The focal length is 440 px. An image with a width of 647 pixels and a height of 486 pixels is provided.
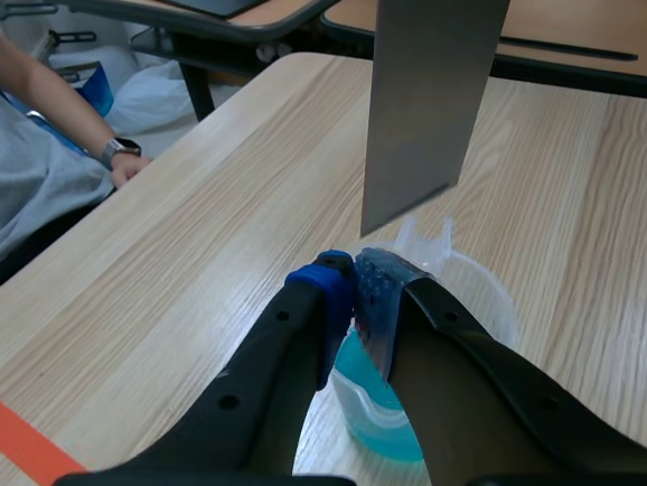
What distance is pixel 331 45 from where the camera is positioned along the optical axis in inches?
28.94

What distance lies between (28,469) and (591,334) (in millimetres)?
355

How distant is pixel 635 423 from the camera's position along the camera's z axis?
24.0 cm

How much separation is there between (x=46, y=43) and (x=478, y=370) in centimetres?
250.0

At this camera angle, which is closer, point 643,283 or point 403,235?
point 403,235

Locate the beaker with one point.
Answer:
(484, 298)

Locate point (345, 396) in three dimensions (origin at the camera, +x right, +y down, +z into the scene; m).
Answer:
(0.010, 0.069, 0.195)

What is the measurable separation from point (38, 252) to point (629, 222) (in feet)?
2.176

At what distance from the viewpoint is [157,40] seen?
3.688 ft

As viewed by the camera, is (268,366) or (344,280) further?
(344,280)

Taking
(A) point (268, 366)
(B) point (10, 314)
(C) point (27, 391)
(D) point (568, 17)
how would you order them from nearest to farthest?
(A) point (268, 366)
(C) point (27, 391)
(B) point (10, 314)
(D) point (568, 17)

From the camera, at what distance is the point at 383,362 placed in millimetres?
111

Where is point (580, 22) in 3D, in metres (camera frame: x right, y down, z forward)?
(0.339, -0.291, 0.584)

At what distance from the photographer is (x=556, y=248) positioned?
1.086 ft

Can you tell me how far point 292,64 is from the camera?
590mm

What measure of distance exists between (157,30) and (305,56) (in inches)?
29.56

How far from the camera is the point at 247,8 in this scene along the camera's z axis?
760 mm

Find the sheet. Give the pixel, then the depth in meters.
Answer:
(428, 85), 0.120 meters

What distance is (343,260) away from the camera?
11.6 centimetres
